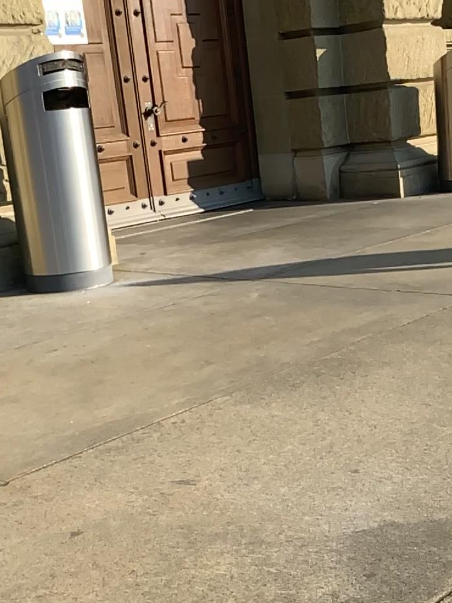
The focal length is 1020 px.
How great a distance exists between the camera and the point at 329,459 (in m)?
2.74

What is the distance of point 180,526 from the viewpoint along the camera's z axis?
243cm

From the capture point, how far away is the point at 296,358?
371 cm

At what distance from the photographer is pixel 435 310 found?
4.20 metres

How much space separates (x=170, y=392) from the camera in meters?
3.48

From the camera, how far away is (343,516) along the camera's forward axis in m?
2.38

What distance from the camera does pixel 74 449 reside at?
3.03 m

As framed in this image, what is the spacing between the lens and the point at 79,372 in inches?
150
